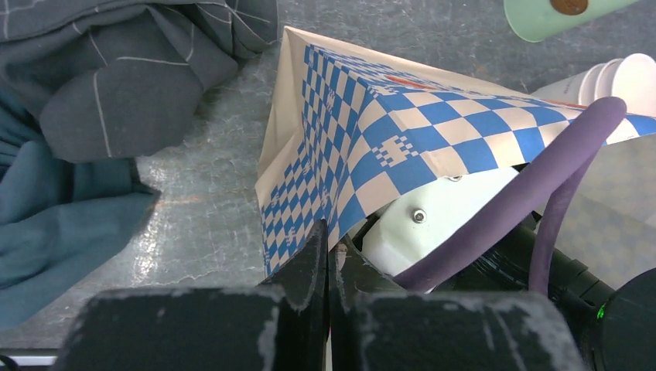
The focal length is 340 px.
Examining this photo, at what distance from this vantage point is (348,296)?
7.1 centimetres

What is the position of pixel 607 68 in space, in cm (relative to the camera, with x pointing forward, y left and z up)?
(36.5, -30.2, 13.1)

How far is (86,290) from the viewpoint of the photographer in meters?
0.329

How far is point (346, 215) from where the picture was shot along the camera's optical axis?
0.117 m

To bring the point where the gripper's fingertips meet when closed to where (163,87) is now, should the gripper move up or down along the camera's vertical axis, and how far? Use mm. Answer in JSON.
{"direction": "up", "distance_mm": 95}

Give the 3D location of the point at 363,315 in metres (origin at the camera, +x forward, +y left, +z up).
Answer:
(0.033, -0.003, -0.013)

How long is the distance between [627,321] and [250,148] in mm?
341

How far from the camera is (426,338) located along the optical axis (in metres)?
0.031

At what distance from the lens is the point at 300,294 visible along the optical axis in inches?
2.89

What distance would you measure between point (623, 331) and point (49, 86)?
1.173 feet

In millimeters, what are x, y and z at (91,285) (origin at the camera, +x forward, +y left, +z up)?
(330, 242, -99)

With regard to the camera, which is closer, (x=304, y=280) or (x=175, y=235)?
(x=304, y=280)

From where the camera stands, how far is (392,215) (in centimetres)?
12.3

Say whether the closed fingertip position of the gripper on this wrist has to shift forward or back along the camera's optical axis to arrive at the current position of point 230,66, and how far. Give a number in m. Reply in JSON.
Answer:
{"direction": "forward", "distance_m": 0.143}

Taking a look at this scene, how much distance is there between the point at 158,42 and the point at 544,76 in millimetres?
525

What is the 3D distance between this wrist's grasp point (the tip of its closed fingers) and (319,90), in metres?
0.073

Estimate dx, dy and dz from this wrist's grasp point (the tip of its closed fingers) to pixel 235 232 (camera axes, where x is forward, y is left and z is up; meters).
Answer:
(0.224, 0.107, -0.032)

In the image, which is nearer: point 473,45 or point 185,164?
point 185,164

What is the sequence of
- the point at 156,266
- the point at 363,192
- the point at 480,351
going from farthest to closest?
the point at 156,266
the point at 363,192
the point at 480,351

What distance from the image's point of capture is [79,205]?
0.260 m

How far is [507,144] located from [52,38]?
0.987 ft

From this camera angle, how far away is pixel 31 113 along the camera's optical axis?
10.60 inches

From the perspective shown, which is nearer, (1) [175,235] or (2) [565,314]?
(2) [565,314]

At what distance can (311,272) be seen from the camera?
0.290 ft

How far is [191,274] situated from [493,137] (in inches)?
13.56

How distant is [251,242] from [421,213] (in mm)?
291

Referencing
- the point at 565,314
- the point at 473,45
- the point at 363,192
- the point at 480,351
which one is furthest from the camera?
the point at 473,45
